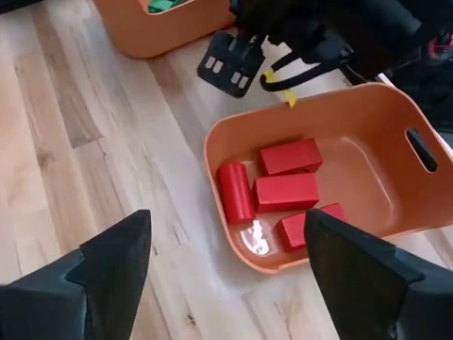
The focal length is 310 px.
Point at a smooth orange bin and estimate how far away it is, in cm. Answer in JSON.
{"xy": [147, 34], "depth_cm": 37.8}
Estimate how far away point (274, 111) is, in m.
0.31
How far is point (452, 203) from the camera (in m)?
0.26
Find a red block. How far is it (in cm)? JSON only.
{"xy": [293, 157], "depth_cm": 32.2}
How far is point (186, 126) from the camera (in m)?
0.38
